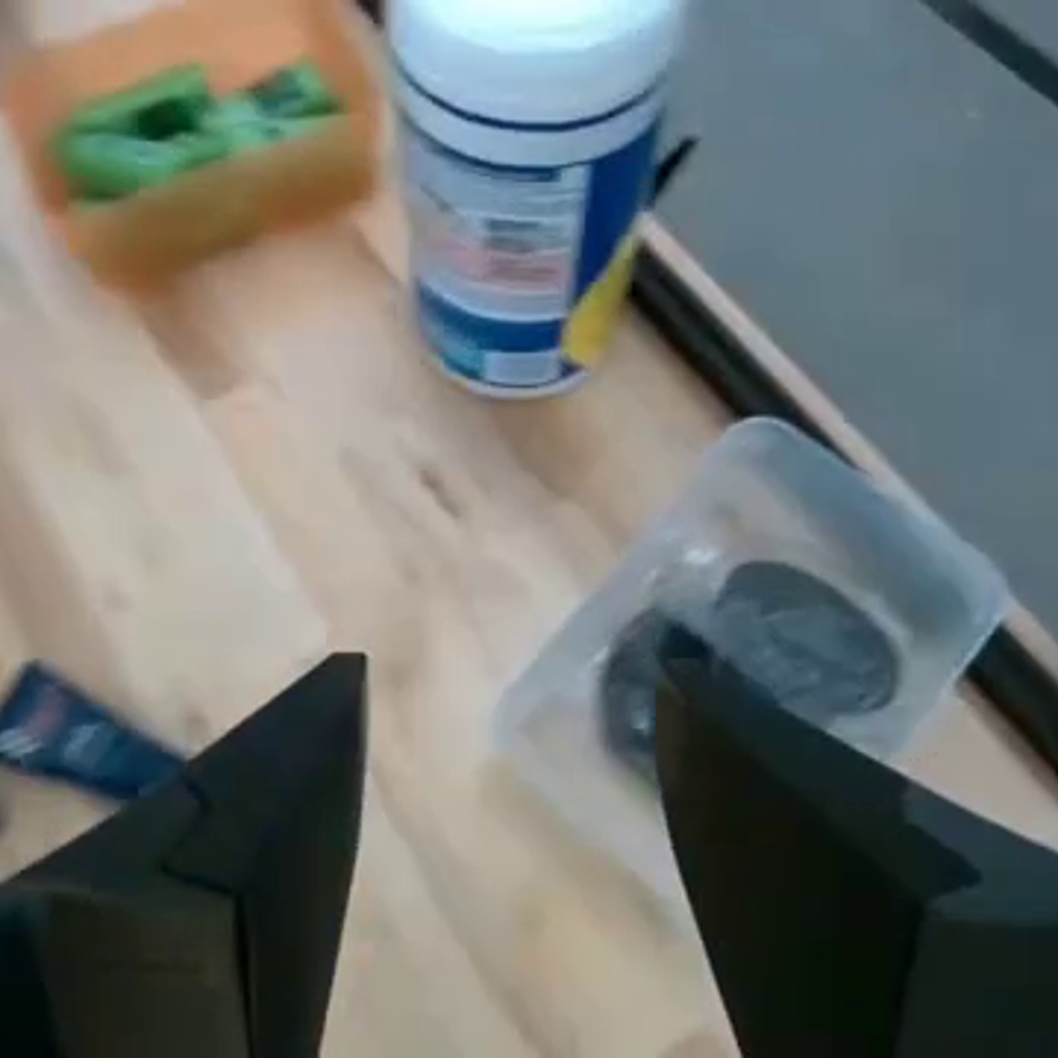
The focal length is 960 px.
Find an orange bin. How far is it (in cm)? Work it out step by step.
Position in the image: (148, 233)
Opposite edges: (33, 186), (373, 73)
Apparent size = √((373 − 33)² + (186 − 73)²) = 358 px
Physical size ≈ 19.2 cm
Distance from the camera = focal length × physical size / apparent size = 960 × 19.2 / 358 = 51.5 cm
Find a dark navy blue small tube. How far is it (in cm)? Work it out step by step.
Position in the image: (57, 736)
Opposite edges: (60, 781), (107, 710)
Apparent size = √((107 − 60)² + (781 − 710)²) = 85 px
Physical size ≈ 3.5 cm
Distance from the camera = focal length × physical size / apparent size = 960 × 3.5 / 85 = 39.5 cm
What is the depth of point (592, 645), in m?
0.391
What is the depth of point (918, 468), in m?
1.438
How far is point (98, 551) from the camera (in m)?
0.469
